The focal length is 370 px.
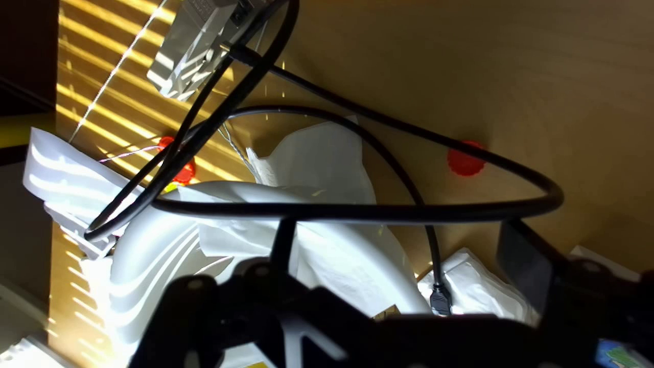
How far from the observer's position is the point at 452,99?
0.319 metres

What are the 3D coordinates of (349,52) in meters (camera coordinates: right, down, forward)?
(0.018, -0.120, 0.337)

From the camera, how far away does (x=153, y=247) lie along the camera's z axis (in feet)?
0.935

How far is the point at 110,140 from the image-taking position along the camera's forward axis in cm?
45.8

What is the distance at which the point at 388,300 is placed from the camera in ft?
0.777

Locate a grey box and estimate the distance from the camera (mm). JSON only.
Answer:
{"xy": [200, 46], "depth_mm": 333}

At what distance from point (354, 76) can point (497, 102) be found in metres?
0.124

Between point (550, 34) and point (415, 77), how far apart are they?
103 mm

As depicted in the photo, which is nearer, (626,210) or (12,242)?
(626,210)

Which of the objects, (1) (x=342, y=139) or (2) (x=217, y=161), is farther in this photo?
(2) (x=217, y=161)

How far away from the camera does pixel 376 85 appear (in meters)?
0.337

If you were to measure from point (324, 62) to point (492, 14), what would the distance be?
0.470 feet

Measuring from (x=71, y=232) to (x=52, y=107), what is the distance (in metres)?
1.317

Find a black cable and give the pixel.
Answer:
(353, 211)

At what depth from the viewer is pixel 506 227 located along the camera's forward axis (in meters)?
0.154

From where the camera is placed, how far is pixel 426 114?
33.0cm

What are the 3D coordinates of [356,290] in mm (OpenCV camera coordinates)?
(19, 70, 254)

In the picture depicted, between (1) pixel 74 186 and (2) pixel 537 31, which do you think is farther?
(1) pixel 74 186

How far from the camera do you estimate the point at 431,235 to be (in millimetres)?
348
